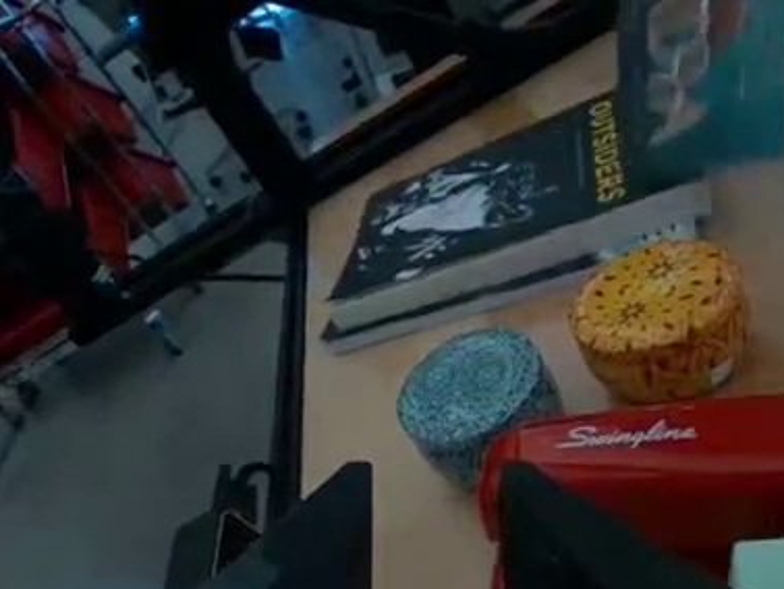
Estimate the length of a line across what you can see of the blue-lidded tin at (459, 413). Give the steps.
Physical size ≈ 5.9 cm
Endpoints: (419, 449), (534, 348)
Apparent size = sqrt((534 - 419)^2 + (449 - 348)^2) = 153 px
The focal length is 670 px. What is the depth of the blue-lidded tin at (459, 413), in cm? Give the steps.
Depth = focal length * physical size / apparent size = 670 * 5.9 / 153 = 25.8 cm
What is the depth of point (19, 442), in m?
2.592
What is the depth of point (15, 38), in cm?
225.0
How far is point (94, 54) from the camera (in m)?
2.660
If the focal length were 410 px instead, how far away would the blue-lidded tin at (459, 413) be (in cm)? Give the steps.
Depth = focal length * physical size / apparent size = 410 * 5.9 / 153 = 15.8 cm
